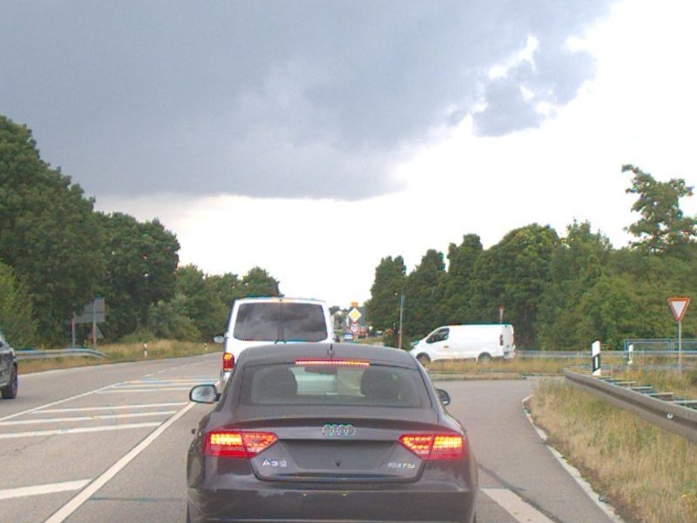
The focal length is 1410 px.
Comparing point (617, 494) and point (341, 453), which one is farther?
point (617, 494)

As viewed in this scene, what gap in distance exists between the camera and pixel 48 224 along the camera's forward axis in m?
69.6

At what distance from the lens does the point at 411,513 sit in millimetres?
7992

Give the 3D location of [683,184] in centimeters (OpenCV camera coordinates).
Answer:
(1816, -396, 7714)

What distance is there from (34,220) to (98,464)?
55.5 meters

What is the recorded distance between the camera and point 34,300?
69177 mm

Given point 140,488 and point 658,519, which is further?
point 140,488

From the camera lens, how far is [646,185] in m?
75.4

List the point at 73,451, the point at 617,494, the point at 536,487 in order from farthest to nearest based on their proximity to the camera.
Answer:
the point at 73,451 → the point at 536,487 → the point at 617,494

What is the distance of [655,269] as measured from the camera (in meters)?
74.3

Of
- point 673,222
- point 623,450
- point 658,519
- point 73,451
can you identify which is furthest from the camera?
point 673,222

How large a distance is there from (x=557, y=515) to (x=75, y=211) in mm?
61545

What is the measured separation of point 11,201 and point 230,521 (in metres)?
63.8

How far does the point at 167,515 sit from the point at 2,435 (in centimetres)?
883

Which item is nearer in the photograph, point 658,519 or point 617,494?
point 658,519

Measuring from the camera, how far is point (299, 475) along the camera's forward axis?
26.1 feet

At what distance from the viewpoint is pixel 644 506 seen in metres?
11.8

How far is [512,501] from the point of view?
12640 millimetres

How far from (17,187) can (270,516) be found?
6563cm

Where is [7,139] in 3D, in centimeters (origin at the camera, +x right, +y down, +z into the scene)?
(-1749, -592, 7264)

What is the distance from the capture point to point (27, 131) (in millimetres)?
73459

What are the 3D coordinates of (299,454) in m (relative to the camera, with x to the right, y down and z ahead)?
(-0.27, 1.01, 7.71)

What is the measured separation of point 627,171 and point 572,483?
63929 millimetres
